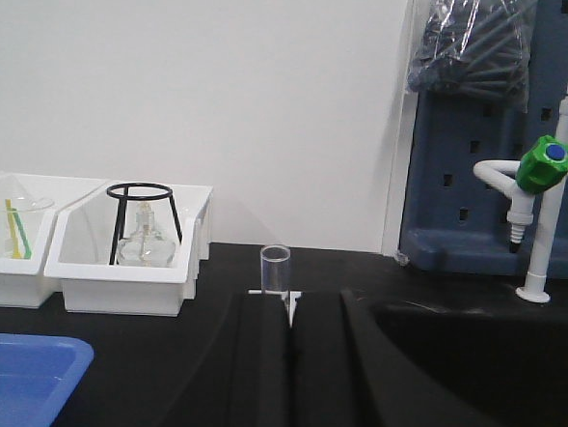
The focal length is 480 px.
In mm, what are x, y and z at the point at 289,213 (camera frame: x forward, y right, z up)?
(820, 11, -1)

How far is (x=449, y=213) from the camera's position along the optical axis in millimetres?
788

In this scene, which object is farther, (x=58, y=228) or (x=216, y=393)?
(x=58, y=228)

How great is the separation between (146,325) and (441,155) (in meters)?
0.51

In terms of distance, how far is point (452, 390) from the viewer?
65.7 cm

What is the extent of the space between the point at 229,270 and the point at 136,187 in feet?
0.59

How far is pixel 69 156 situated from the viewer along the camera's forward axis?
79.5 centimetres

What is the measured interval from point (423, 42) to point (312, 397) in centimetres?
68.4

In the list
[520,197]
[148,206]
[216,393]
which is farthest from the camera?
[148,206]

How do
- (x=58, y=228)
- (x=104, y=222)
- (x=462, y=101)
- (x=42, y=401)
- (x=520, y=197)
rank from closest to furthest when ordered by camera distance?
(x=42, y=401), (x=520, y=197), (x=58, y=228), (x=104, y=222), (x=462, y=101)

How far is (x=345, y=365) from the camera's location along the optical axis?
0.296 feet

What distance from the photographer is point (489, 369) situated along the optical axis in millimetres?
652

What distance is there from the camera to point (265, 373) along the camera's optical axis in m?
0.09

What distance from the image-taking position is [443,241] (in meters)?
0.75

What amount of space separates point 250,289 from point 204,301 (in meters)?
0.07

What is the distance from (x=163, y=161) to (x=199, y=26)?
222 millimetres

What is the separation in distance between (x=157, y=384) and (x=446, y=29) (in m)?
0.57

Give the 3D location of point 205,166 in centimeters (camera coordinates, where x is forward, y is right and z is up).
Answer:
(79.8, -12.9, 7.8)

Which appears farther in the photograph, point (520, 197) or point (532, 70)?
point (532, 70)

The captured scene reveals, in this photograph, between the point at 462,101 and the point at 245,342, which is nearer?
the point at 245,342

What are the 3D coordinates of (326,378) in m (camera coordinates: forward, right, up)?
(0.087, 0.008, -0.029)

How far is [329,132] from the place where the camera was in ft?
2.57

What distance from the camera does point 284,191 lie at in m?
0.81
